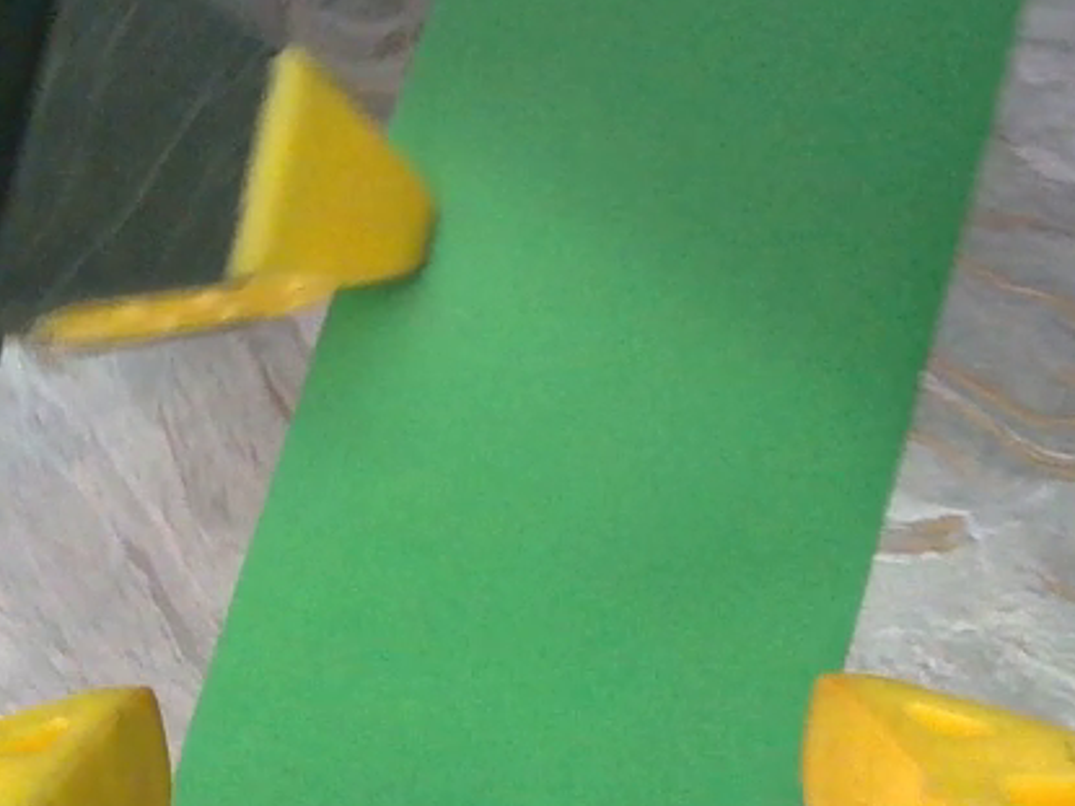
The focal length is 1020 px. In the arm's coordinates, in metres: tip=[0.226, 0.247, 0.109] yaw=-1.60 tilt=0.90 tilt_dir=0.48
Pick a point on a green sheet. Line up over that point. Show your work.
Green sheet: pixel (555, 574)
Spot straight below the gripper: (757, 705)
Gap right in the image ≈ -0.026 m
Gap up in the image ≈ 0.021 m
Image right, in the arm's axes = (cos(yaw), sin(yaw)) = (cos(-1.60), sin(-1.60)) = (-0.029, -1.000)
Image up, in the arm's axes = (-sin(yaw), cos(yaw)) = (1.000, -0.029)
Move = gap right × image right + gap up × image up = -0.026 × (-0.029, -1.000) + 0.021 × (1.000, -0.029) = (0.022, 0.025) m
Target = tip + move = (0.226, 0.247) + (0.022, 0.025) = (0.248, 0.272) m
Length of the move = √(0.022² + 0.025²) = 0.033 m
Lined up before moving (within 0.02 m)? 0.033 ≥ 0.02, so no
